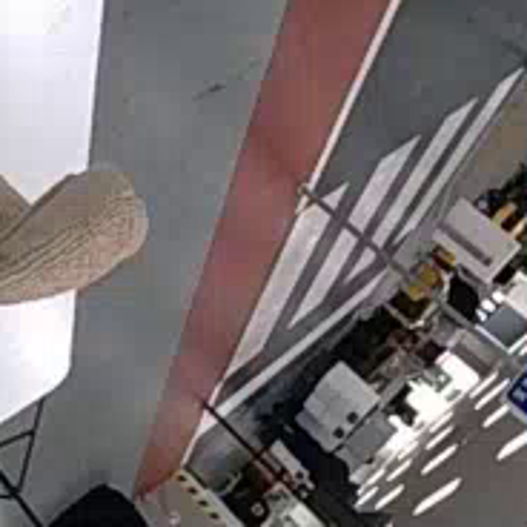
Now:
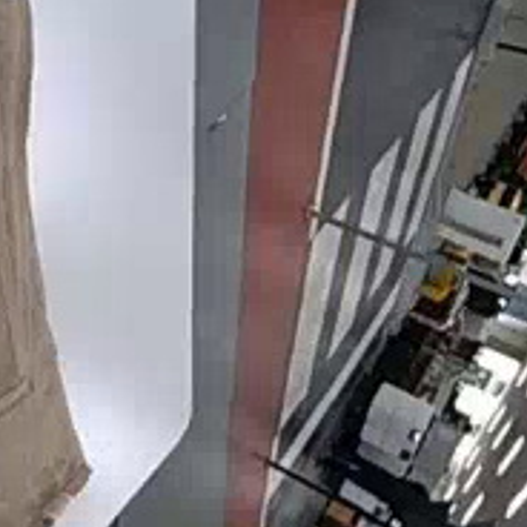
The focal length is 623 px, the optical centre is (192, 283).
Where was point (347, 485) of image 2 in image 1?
[278, 444]
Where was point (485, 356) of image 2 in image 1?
[449, 362]
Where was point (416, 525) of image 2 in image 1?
[322, 499]
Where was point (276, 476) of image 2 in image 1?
[209, 419]
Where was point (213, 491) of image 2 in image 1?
[143, 417]
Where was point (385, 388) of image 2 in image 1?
[339, 367]
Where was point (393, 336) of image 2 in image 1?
[363, 321]
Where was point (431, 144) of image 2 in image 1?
[451, 149]
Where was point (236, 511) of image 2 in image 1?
[163, 438]
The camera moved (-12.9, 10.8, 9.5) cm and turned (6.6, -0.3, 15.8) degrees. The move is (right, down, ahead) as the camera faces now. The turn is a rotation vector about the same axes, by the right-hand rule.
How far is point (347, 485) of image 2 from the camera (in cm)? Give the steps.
Match in image 1: (278, 444)
Lens distortion: small
Corrected for the turn = (278, 444) rotated by (-6.6, 0.3, -15.8) degrees = (336, 491)
Shift in x = 336 − 347 = -11 px
Pixels from centre = 336 − 192 = 144 px
Depth = (focal length × move right − pixels from centre × move ahead) / shift = (623 × (-12.9) − 144 × 9.5) / (-11) = (-8036.7 − 1368) / (-11) = -9404.7 / (-11) = 855.0 cm
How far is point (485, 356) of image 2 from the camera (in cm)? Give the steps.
Match in image 1: (449, 362)
Lens distortion: small
Corrected for the turn = (449, 362) rotated by (-6.6, 0.3, -15.8) degrees = (479, 360)
Shift in x = 479 − 485 = -6 px, too small to triangulate
Estimated depth ≈ 1006.9 cm
